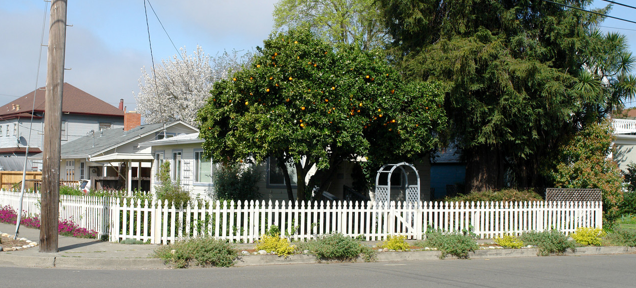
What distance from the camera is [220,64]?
140ft

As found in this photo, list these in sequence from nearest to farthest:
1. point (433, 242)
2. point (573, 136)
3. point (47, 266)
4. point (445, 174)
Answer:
1. point (47, 266)
2. point (433, 242)
3. point (573, 136)
4. point (445, 174)

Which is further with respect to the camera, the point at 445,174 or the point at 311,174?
the point at 445,174

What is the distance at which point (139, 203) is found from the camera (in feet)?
40.0

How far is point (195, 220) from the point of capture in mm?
11985

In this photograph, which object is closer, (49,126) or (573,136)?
(49,126)

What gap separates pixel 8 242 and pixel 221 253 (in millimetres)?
5268

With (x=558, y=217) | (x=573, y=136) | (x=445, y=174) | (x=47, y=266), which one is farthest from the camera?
(x=445, y=174)

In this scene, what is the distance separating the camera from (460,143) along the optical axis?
17.2m

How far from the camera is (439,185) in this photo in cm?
2859

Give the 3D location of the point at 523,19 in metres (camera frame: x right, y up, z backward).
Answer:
(6.56, 3.96, -17.02)

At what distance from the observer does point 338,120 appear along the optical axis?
39.9ft

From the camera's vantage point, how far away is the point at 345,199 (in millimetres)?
18842

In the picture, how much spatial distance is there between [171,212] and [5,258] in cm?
336

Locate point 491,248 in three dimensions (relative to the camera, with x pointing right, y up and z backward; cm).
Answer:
(406, -244, -1248)

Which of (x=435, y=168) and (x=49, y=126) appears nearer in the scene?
(x=49, y=126)

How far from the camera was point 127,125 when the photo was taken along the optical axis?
32.8m

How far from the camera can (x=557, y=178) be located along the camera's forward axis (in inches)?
707

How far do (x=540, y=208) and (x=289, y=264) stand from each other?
7.76 m

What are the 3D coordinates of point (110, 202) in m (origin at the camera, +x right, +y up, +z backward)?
(-4.88, -1.37, -12.71)

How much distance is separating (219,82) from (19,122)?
105 feet

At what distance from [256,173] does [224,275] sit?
904cm

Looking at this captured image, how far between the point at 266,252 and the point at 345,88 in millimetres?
4215
